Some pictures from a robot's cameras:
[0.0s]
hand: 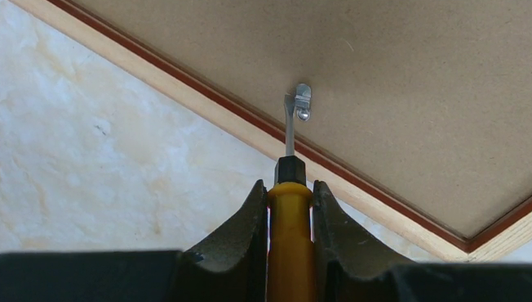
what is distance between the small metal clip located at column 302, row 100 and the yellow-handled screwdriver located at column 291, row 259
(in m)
0.096 meters or so.

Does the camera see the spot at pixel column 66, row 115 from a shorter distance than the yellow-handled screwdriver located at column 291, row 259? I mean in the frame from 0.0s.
no

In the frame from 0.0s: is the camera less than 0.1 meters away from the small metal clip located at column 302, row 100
no

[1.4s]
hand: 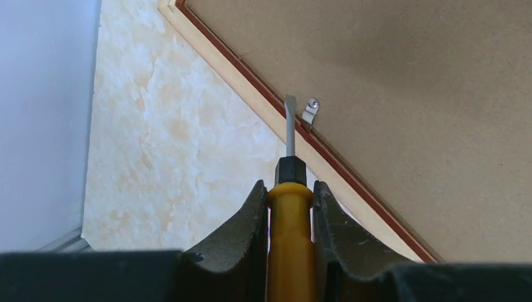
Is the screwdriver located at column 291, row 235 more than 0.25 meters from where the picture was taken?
no

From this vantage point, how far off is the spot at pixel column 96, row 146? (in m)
Roughly 0.418 meters.

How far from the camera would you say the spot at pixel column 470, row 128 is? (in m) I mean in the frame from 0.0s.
Around 0.161 meters.

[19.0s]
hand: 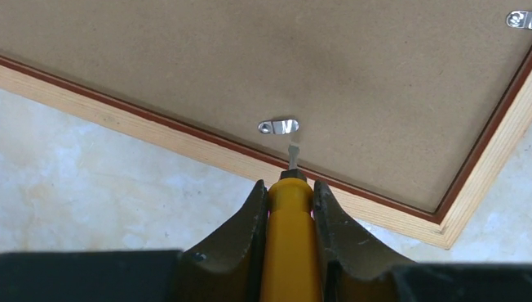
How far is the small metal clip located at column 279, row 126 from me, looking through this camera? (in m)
0.202 meters, roughly.

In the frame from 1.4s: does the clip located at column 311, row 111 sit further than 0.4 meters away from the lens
no

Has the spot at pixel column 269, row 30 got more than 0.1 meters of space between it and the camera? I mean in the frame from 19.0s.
yes

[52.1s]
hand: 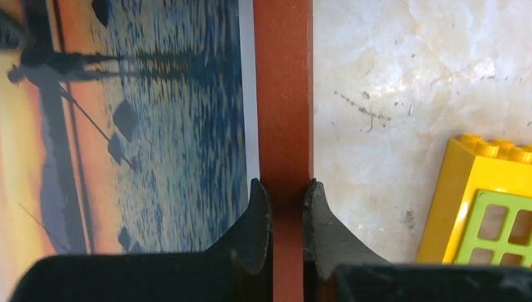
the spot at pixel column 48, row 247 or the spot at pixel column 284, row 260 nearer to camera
The spot at pixel column 284, row 260 is closer.

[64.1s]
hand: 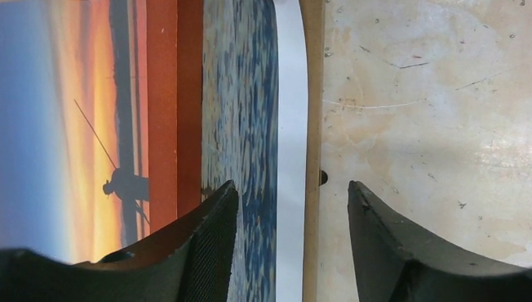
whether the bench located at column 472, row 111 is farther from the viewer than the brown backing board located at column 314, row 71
no

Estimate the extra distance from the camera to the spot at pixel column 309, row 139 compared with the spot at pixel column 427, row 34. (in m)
My estimate is 0.032 meters.

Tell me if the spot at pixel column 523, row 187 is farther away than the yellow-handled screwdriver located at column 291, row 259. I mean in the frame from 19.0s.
yes

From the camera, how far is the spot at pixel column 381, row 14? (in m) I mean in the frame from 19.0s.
0.171 meters.

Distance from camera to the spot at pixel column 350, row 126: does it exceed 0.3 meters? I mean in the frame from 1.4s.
no

